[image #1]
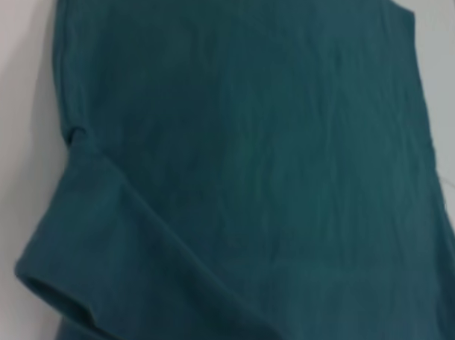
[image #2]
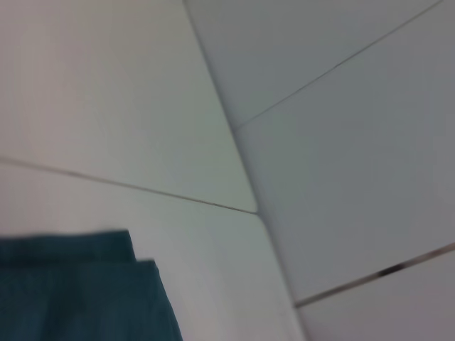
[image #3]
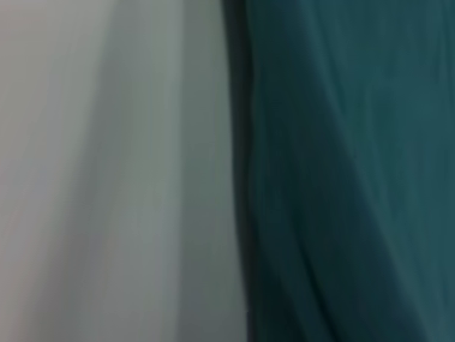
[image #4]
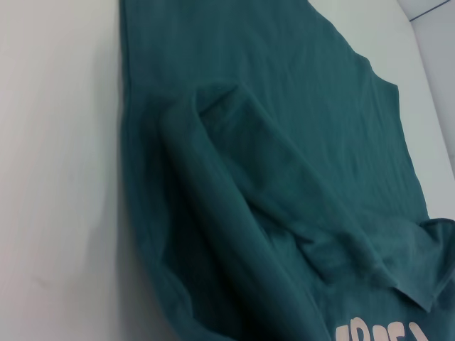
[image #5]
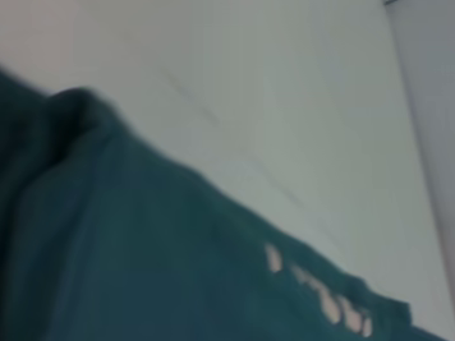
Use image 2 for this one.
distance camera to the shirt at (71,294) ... 37 centimeters
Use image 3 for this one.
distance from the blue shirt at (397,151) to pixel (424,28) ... 9 centimeters
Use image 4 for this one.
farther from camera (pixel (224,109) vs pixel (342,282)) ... pixel (342,282)
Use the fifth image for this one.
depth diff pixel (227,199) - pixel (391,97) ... -58 centimeters
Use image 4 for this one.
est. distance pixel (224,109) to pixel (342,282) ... 17 centimeters
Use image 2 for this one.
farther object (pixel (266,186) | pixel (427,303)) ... pixel (266,186)
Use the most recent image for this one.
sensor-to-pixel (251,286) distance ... 42 centimeters
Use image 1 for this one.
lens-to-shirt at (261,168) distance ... 35 centimeters
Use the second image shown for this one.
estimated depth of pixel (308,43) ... 85 centimeters
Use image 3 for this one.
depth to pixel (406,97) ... 36 centimeters
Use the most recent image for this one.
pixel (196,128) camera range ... 44 centimeters
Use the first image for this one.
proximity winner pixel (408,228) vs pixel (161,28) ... pixel (161,28)
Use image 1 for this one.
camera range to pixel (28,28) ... 25 centimeters
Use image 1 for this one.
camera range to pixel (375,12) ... 61 centimeters
